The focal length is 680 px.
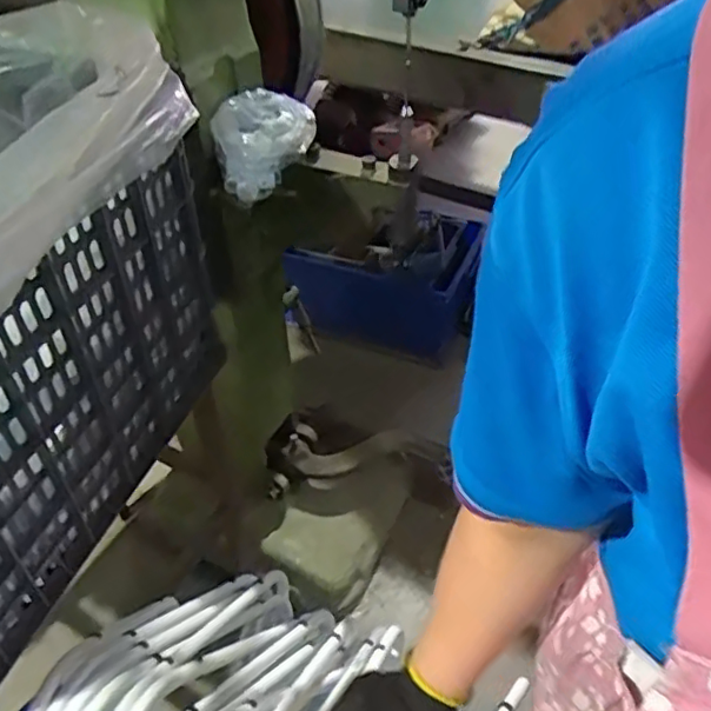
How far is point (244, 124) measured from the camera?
0.945 m

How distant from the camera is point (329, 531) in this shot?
1.528 meters

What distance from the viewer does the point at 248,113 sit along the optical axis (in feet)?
3.091

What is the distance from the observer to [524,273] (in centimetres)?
25.0

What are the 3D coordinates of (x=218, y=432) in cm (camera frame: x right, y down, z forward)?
(-27.1, 15.2, 133.7)

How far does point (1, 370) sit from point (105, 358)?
0.165 metres

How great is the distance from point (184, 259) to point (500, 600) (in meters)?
0.570

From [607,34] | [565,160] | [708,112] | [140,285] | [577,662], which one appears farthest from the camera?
[607,34]

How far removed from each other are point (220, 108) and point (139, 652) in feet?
2.215

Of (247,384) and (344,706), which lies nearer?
(344,706)

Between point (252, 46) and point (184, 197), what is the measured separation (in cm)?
35.1

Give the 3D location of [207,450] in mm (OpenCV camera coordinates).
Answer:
(-289, 186, 1325)

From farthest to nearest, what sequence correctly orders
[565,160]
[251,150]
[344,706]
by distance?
[251,150]
[344,706]
[565,160]

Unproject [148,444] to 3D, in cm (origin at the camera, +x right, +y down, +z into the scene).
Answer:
(-25.9, 11.1, 84.7)

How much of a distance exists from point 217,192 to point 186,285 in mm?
177

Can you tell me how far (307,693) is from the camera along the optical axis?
71.6cm

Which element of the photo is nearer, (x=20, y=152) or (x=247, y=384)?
(x=20, y=152)

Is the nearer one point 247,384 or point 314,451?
point 247,384

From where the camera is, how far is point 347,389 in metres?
1.690

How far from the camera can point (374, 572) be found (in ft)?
4.968

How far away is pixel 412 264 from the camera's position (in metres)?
1.879

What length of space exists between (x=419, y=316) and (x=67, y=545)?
124.4 cm

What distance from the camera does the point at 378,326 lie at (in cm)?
177.9
